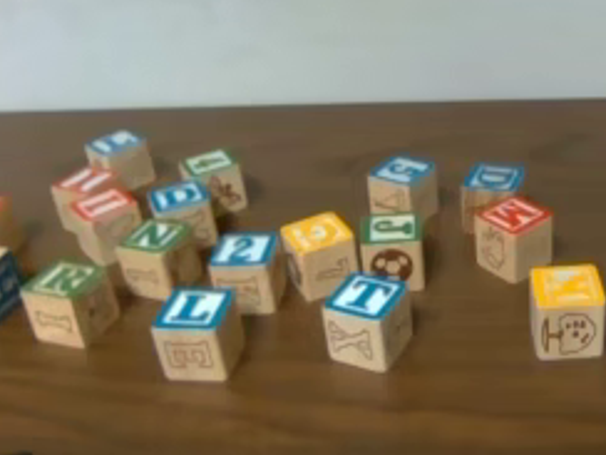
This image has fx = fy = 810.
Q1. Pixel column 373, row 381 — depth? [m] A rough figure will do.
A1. 0.36 m

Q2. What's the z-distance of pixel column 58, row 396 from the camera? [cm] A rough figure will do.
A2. 39 cm

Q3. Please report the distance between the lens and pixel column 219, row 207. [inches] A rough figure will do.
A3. 20 in

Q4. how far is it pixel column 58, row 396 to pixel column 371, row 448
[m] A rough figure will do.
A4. 0.15 m

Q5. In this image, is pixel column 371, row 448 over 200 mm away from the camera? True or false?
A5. True

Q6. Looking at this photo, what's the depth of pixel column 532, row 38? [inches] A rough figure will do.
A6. 23 in

